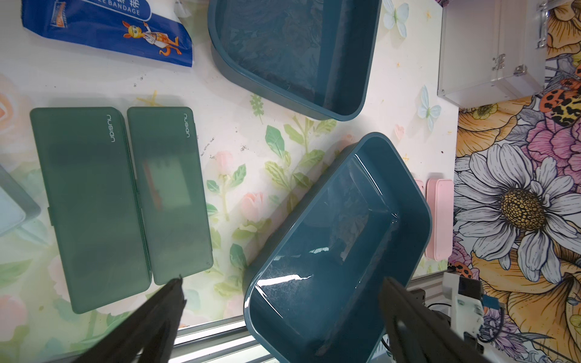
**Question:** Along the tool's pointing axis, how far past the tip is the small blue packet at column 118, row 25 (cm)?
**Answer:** The small blue packet at column 118, row 25: 19.9 cm.

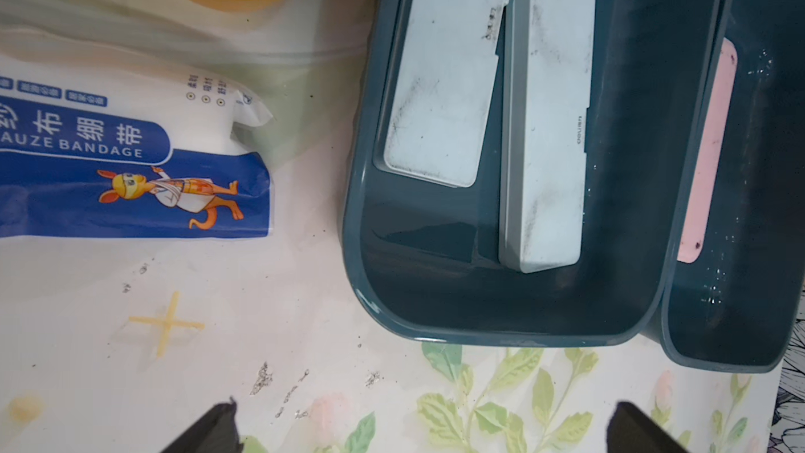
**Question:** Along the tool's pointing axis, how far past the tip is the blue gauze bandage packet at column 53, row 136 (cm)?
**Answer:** The blue gauze bandage packet at column 53, row 136: 7.9 cm.

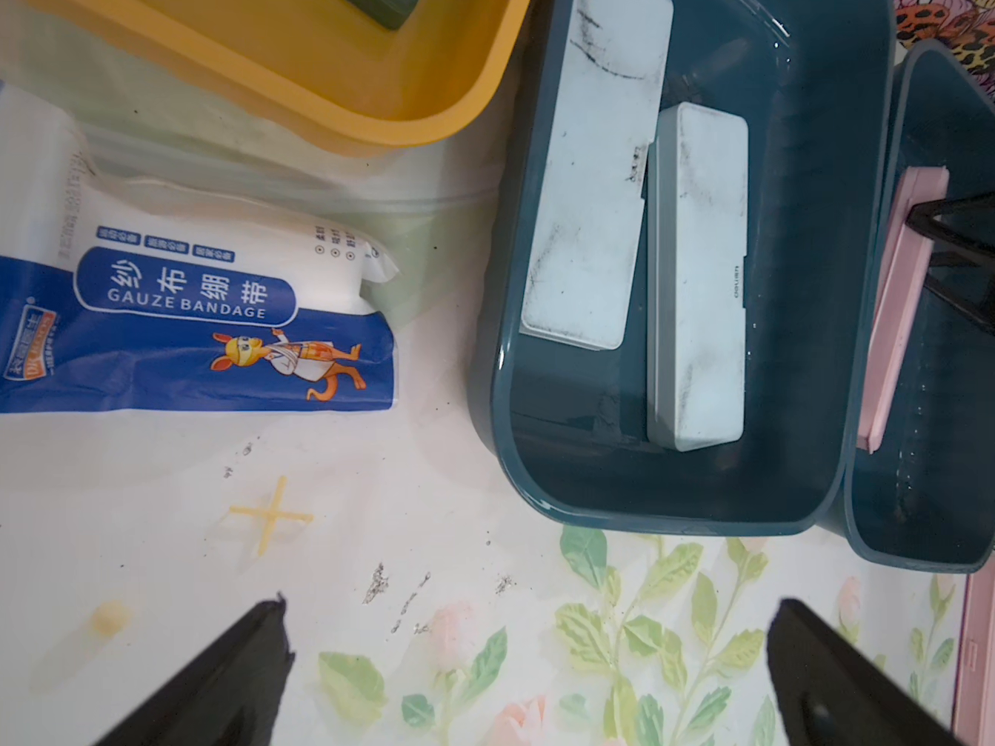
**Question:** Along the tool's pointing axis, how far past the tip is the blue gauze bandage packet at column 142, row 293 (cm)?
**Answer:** The blue gauze bandage packet at column 142, row 293: 9.4 cm.

